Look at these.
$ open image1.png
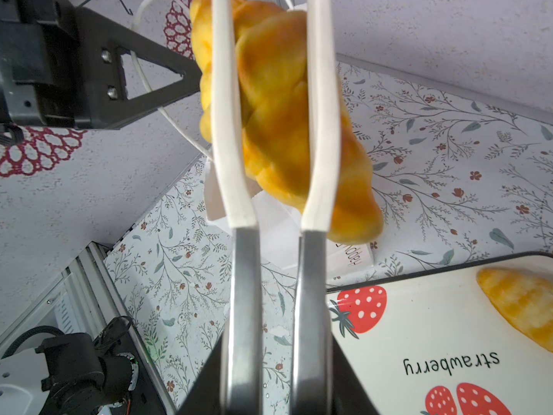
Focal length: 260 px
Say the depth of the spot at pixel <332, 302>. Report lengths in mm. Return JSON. {"value_mm": 396}
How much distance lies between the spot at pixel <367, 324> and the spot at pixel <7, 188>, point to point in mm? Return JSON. {"value_mm": 652}
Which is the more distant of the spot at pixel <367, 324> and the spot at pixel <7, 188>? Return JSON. {"value": "spot at pixel <7, 188>"}
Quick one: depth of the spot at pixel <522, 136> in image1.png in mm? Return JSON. {"value_mm": 417}
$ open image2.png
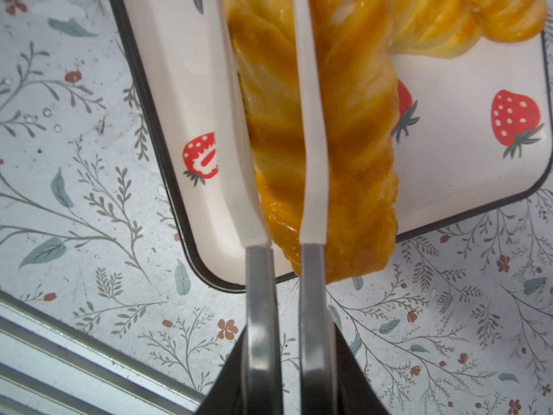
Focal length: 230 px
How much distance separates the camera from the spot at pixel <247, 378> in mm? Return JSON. {"value_mm": 65}
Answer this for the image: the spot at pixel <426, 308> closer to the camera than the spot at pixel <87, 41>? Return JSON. {"value": false}
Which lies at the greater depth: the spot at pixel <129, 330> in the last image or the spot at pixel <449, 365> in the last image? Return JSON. {"value": "spot at pixel <449, 365> in the last image"}
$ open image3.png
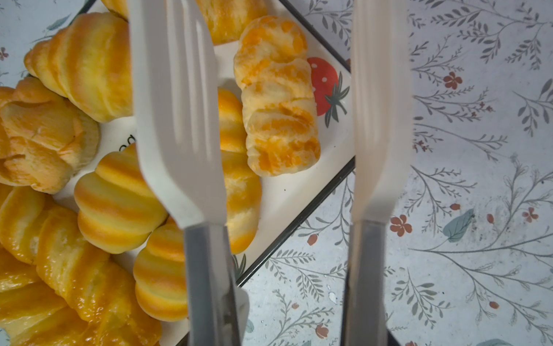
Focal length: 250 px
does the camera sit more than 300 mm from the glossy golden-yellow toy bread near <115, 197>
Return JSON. {"value": false}
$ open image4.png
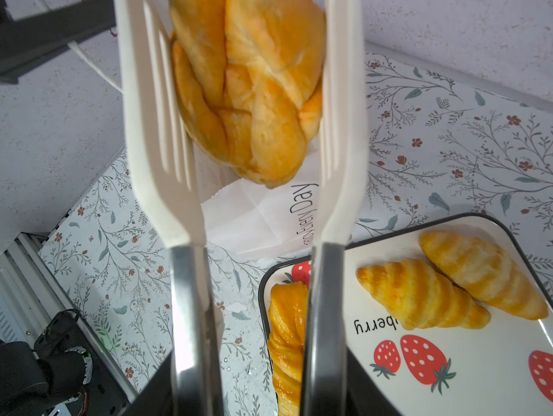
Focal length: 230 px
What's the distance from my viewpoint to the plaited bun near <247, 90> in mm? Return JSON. {"value_mm": 83}
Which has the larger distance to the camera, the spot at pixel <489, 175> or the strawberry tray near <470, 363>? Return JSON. {"value": "spot at pixel <489, 175>"}
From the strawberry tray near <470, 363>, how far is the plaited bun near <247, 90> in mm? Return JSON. {"value_mm": 403}
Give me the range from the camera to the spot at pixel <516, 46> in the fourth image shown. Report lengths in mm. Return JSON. {"value_mm": 387}
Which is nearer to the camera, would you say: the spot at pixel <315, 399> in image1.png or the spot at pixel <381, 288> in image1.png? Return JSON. {"value": "spot at pixel <315, 399> in image1.png"}
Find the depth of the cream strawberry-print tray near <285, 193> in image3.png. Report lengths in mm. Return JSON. {"value_mm": 225}
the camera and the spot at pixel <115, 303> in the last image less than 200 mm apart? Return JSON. {"value": false}
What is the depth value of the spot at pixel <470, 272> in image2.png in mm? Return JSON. {"value_mm": 231}
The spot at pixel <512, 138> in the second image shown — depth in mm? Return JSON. {"value_mm": 217}
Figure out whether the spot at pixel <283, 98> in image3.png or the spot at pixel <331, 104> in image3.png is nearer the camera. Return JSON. {"value": "spot at pixel <283, 98> in image3.png"}
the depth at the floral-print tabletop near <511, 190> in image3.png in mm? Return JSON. {"value_mm": 202}
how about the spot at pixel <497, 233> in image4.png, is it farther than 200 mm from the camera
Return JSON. {"value": true}
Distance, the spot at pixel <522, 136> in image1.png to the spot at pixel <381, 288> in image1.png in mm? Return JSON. {"value_mm": 335}
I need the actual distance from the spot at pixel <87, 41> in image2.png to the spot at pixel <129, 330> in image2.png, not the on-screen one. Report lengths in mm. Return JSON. {"value_mm": 211}
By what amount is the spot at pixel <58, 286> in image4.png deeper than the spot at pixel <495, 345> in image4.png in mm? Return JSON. {"value_mm": 109}
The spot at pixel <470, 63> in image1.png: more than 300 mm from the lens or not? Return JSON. {"value": true}
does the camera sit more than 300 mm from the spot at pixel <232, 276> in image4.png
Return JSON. {"value": true}
